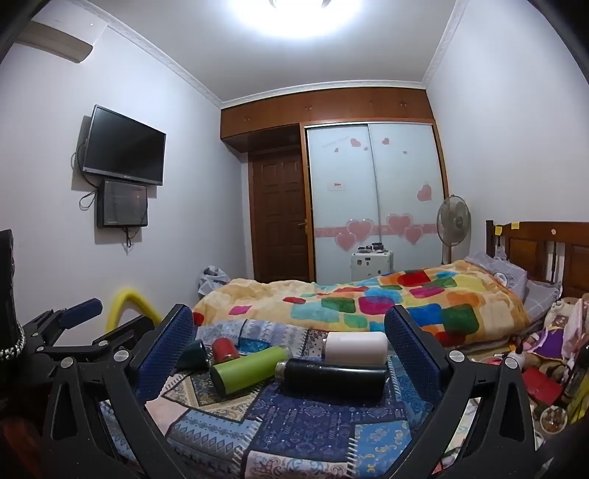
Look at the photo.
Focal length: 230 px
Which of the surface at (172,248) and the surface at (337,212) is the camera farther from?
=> The surface at (337,212) is further away.
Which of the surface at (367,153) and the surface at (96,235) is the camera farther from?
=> The surface at (367,153) is further away.
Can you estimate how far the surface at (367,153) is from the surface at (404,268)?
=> It comes to 126 cm.
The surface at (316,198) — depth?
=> 235 cm or so.
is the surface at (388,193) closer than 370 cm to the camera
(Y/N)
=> Y
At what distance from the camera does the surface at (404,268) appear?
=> Roughly 212 cm.
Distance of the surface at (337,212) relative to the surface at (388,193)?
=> Around 58 cm, point to point.
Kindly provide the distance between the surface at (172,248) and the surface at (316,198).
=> Around 150 cm, point to point.
